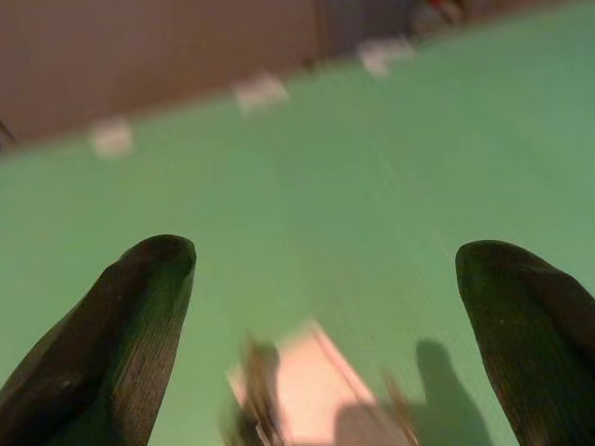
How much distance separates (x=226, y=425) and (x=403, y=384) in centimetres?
8.2

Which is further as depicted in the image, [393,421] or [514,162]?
[514,162]

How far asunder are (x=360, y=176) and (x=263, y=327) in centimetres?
13.4

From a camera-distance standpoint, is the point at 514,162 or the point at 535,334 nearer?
the point at 535,334

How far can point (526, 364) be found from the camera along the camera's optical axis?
0.075m

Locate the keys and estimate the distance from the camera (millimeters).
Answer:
(263, 390), 199 millimeters

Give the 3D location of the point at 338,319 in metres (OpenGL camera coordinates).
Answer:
(0.021, -0.051, -0.221)

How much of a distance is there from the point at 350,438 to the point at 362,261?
0.319 feet

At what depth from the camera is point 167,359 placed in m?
0.087

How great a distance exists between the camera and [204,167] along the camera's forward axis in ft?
1.126

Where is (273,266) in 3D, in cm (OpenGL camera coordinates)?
(-1.4, -2.6, -25.4)

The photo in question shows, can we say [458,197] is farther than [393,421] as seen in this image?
Yes

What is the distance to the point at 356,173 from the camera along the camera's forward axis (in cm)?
30.5

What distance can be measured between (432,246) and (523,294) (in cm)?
17.6

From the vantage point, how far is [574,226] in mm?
243

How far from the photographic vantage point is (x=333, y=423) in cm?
18.3

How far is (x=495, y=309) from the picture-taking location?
0.279 ft

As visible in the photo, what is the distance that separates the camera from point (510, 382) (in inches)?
3.17
